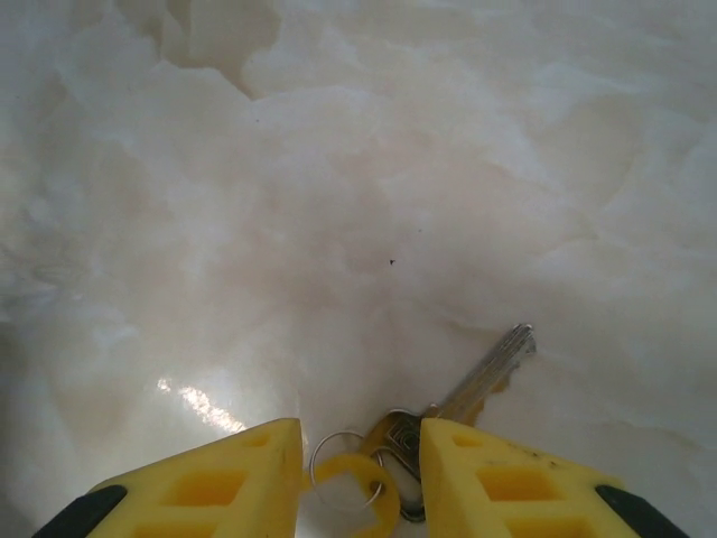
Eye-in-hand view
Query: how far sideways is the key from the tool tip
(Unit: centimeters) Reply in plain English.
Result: Close to 0.8 cm right.
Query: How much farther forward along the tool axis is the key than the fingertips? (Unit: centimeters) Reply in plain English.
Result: Roughly 1.0 cm ahead of the tips.
